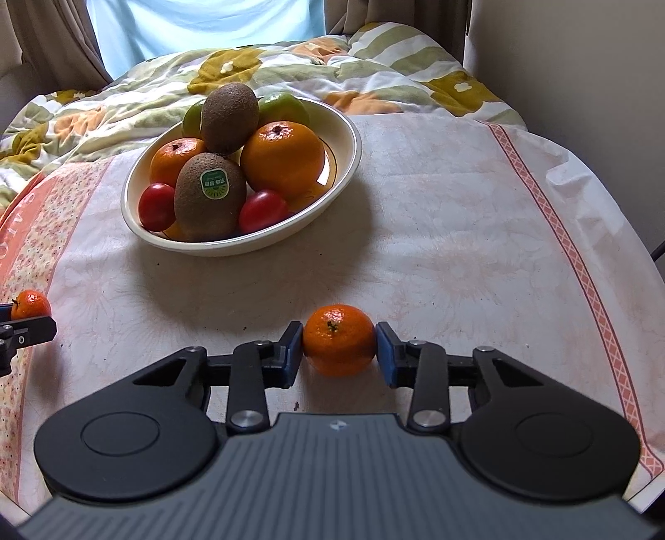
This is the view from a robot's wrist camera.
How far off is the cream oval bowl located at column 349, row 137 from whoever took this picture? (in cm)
23.8 centimeters.
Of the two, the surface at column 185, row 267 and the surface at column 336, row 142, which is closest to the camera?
The surface at column 185, row 267.
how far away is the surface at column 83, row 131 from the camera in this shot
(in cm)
70.1 centimeters.
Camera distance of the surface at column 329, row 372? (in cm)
13.0 centimeters.
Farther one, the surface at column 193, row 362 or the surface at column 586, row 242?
The surface at column 586, row 242.
